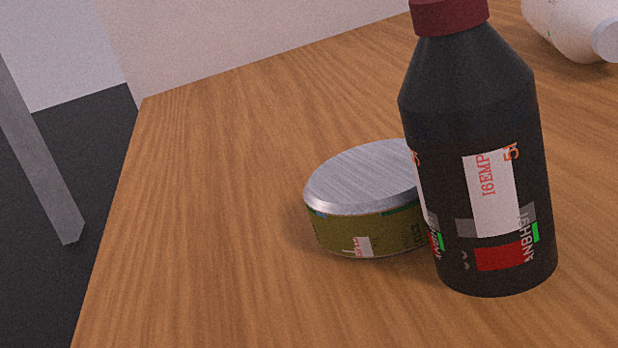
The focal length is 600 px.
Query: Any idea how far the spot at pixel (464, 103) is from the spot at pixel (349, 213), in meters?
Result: roughly 0.098 m
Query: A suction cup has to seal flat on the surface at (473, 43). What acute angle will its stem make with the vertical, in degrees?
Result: roughly 59°
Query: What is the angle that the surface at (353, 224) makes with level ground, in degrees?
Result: roughly 90°
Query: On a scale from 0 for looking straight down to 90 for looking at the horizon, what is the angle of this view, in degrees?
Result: roughly 67°
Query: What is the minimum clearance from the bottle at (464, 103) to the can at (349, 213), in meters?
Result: roughly 0.006 m
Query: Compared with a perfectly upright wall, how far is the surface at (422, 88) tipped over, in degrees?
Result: roughly 31°
